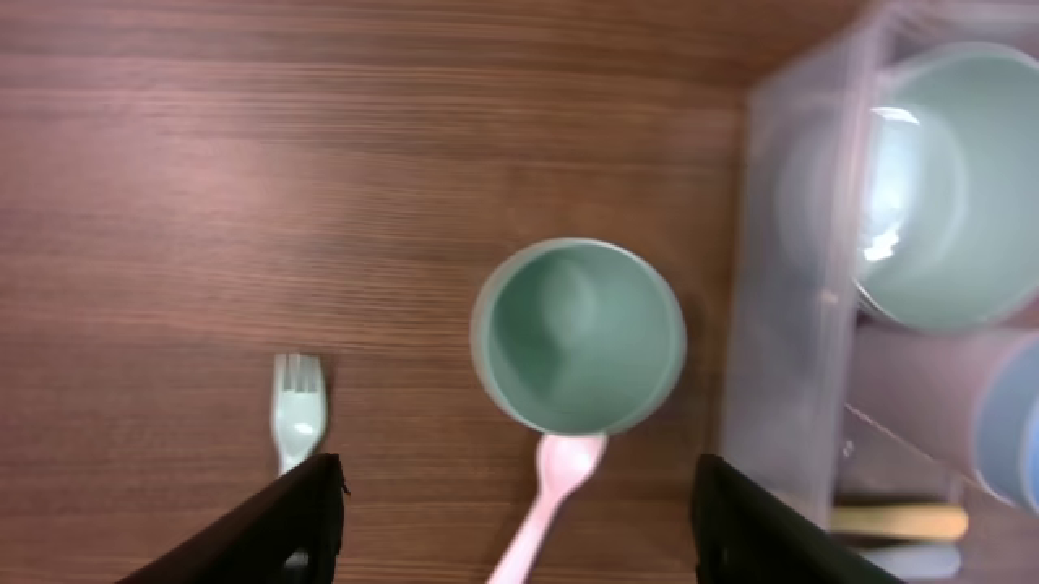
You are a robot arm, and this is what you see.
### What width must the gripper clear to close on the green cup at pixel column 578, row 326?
8 centimeters

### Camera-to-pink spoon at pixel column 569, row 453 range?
29 centimeters

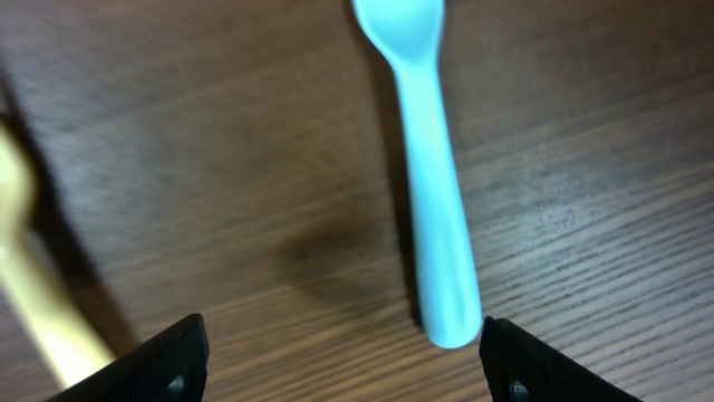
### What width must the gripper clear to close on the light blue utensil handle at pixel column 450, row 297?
2 centimeters

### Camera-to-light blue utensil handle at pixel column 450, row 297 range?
13 centimeters

